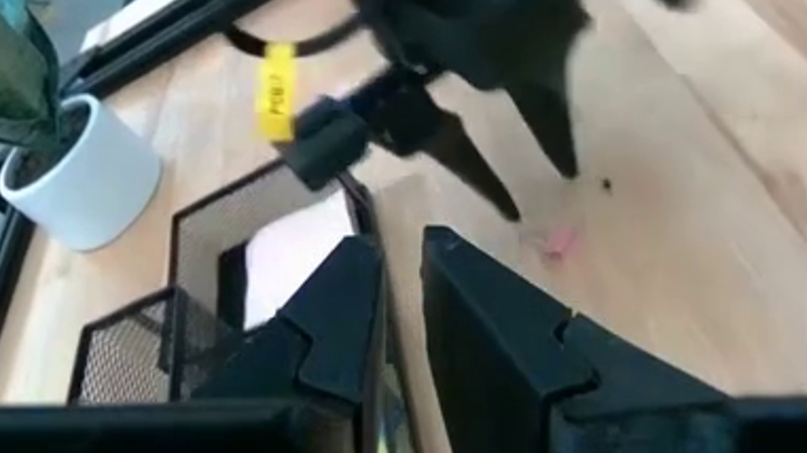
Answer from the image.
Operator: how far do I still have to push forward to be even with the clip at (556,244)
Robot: 18.4 cm from the fingertips.
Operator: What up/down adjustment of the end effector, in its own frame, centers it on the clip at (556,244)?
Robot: It's 10.2 cm down.
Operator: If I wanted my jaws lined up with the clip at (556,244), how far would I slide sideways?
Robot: That's 9.3 cm right.
